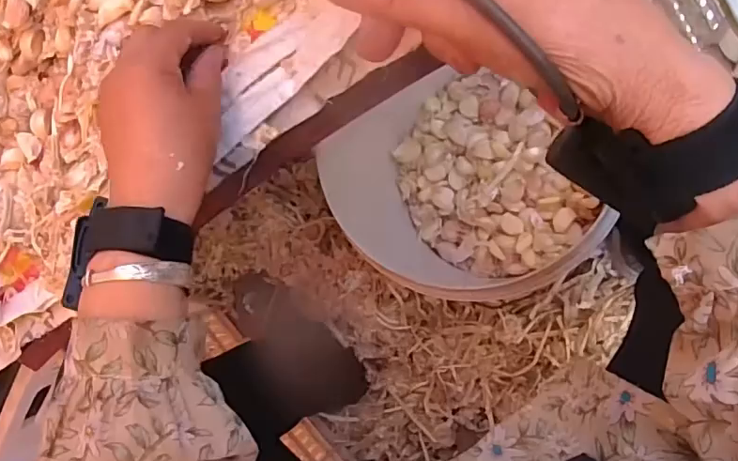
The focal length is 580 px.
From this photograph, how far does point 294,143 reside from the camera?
35.9 centimetres

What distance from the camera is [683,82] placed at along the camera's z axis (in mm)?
153

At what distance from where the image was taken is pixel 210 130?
30.2cm

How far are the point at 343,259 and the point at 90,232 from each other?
1.380 feet

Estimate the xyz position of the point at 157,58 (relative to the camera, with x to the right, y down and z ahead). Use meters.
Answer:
(-0.111, -0.095, 0.282)

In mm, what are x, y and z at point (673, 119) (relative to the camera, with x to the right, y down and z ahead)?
(91, -38, 158)

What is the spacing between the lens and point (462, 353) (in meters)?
0.659

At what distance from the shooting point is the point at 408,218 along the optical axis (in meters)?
0.661

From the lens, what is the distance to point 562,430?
12.90 inches

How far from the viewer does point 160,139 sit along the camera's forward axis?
0.895 ft

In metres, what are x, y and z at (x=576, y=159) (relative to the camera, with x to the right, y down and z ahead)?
(0.092, -0.035, 0.249)

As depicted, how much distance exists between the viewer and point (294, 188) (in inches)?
27.76

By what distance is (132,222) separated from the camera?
10.57 inches
